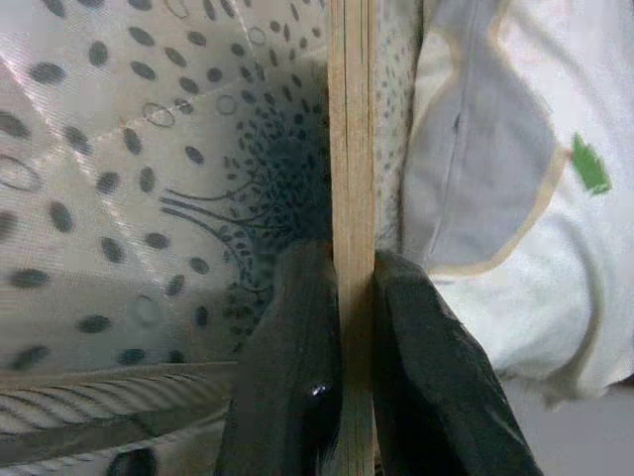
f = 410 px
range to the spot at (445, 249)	29.5 cm
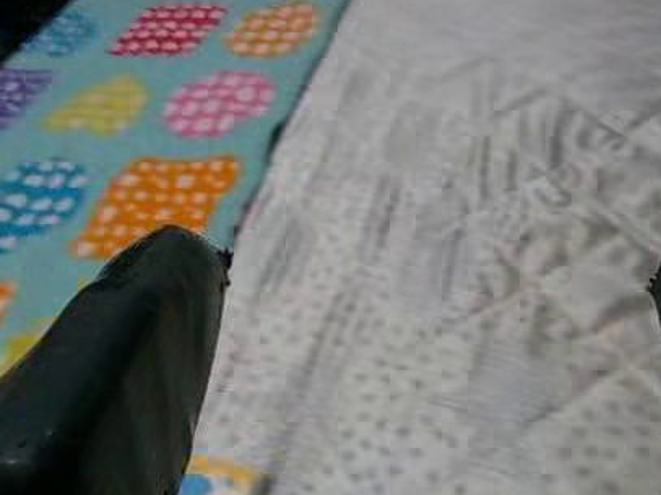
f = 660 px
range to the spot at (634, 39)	71.3 cm
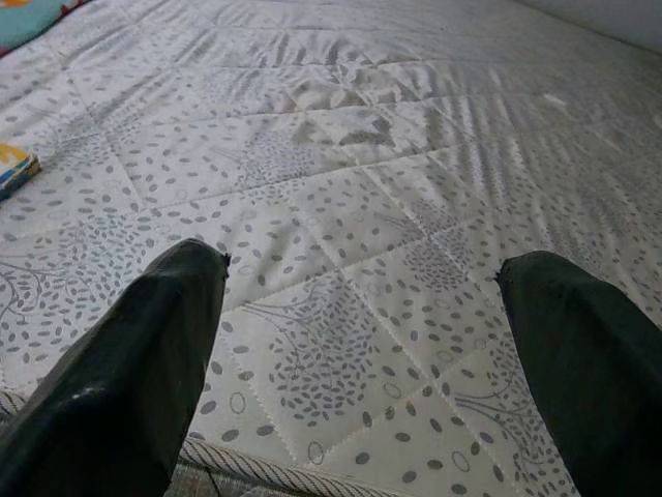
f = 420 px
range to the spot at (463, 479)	23.5 cm
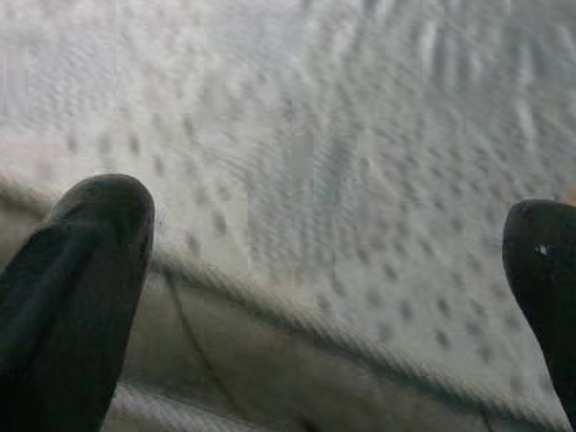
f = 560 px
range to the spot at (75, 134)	27.5 cm
